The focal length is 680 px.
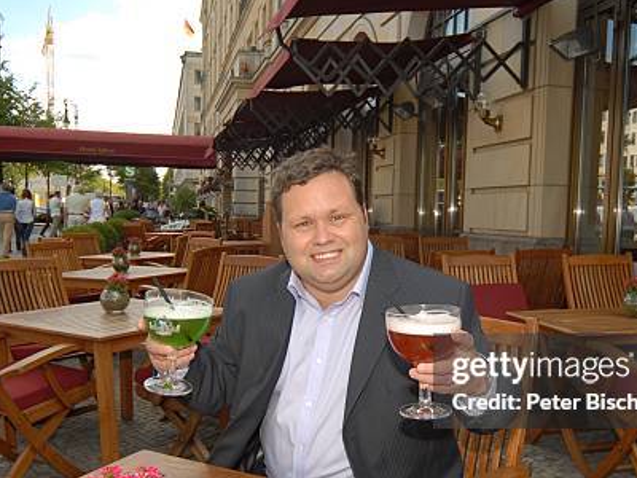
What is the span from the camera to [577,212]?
792 centimetres

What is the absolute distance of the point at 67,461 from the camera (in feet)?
12.7

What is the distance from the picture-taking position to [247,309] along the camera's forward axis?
2.19 m

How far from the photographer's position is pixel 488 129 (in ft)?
30.7

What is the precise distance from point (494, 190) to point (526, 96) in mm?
1345

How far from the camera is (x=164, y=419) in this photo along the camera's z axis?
4.93 meters

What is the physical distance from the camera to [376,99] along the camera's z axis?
12.7m

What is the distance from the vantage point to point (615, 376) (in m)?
3.83

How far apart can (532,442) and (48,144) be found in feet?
71.8

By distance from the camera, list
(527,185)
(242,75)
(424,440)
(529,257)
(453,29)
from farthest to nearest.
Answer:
(242,75)
(453,29)
(527,185)
(529,257)
(424,440)

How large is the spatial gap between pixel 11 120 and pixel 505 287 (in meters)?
23.2

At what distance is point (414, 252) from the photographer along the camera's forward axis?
314 inches

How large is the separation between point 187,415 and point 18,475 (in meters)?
1.15

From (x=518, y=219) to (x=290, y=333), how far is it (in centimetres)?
697

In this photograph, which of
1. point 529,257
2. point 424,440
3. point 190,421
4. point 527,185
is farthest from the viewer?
point 527,185

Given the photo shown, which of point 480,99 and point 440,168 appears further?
point 440,168

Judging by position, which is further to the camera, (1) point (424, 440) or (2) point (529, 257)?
(2) point (529, 257)

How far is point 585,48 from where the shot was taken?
701 centimetres

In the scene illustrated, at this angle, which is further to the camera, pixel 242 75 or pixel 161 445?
pixel 242 75

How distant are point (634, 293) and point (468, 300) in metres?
2.64

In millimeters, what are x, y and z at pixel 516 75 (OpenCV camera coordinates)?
(2471, -2029, 8500)

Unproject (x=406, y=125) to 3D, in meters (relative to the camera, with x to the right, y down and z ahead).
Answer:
(1.64, -2.11, 12.70)

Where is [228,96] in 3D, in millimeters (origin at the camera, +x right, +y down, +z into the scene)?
(-3191, -5064, 24717)
